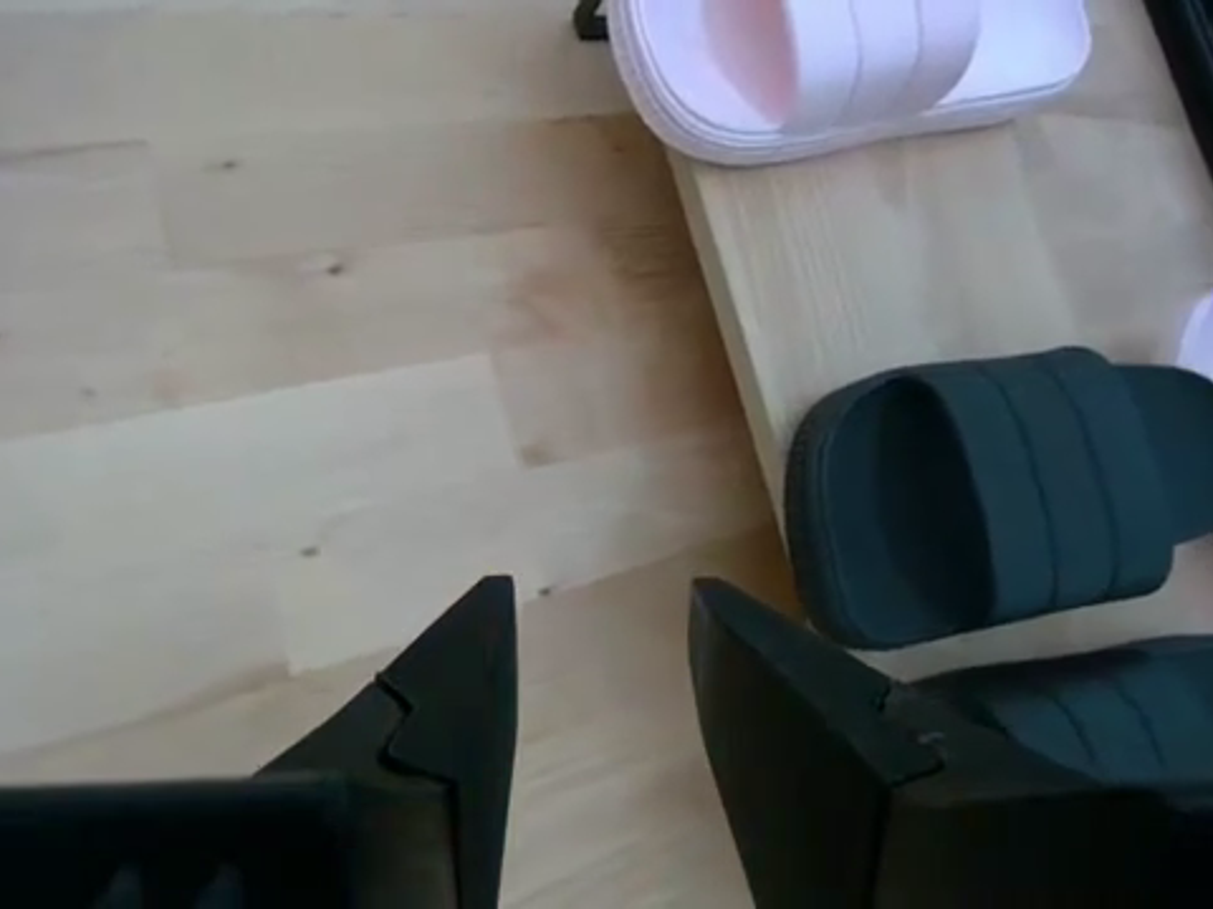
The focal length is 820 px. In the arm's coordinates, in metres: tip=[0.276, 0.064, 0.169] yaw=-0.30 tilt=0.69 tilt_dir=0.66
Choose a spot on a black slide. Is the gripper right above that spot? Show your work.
Black slide: pixel (1004, 481)
Going straight down, the gripper lands at: (333, 617)
Gap right in the picture ~ 0.191 m
Gap up in the picture ~ 0.043 m
Picture right, in the arm's axes = (cos(yaw), sin(yaw)) = (cos(-0.30), sin(-0.30)) = (0.955, -0.296)
Picture up, in the arm's axes = (-sin(yaw), cos(yaw)) = (0.296, 0.955)
Move = gap right * picture right + gap up * picture up = 0.191 * (0.955, -0.296) + 0.043 * (0.296, 0.955) = (0.195, -0.015) m
New position = tip + move = (0.276, 0.064) + (0.195, -0.015) = (0.471, 0.049) m
Distance to move = sqrt(0.195**2 + (-0.015)**2) = 0.196 m
Lined up (within 0.02 m)? 0.196 >= 0.02, so no
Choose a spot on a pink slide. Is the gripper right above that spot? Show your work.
Pink slide: pixel (772, 79)
Going straight down, the gripper lands at: (333, 617)
Gap right in the picture ~ 0.123 m
Gap up in the picture ~ 0.180 m
Picture right, in the arm's axes = (cos(yaw), sin(yaw)) = (cos(-0.30), sin(-0.30)) = (0.955, -0.296)
Picture up, in the arm's axes = (-sin(yaw), cos(yaw)) = (0.296, 0.955)
Move = gap right * picture right + gap up * picture up = 0.123 * (0.955, -0.296) + 0.180 * (0.296, 0.955) = (0.171, 0.135) m
New position = tip + move = (0.276, 0.064) + (0.171, 0.135) = (0.447, 0.199) m
Distance to move = sqrt(0.171**2 + 0.135**2) = 0.218 m
Lined up (within 0.02 m)? 0.218 >= 0.02, so no
